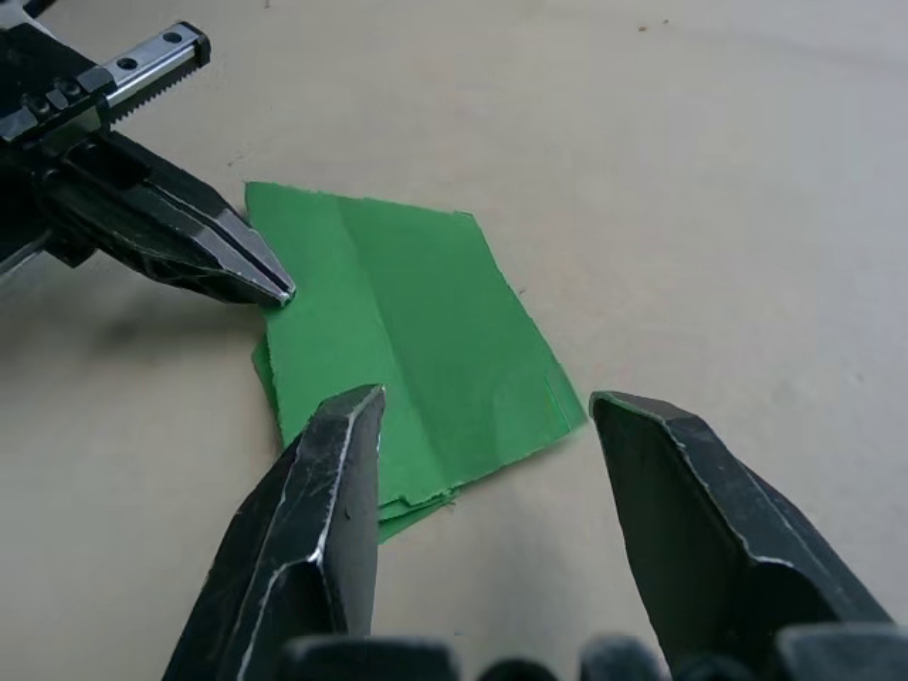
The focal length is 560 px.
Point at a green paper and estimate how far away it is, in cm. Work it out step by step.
Location: (405, 305)
Edge pixels: (271, 388), (492, 261)
Size in pixels = √((492 − 271)² + (388 − 261)²) = 255 px
Physical size ≈ 7.6 cm
Depth = focal length × physical size ÷ size in pixels = 560 × 7.6 ÷ 255 = 16.7 cm
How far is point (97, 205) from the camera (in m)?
0.148
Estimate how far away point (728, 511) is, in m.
0.063
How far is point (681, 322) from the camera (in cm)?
14.5
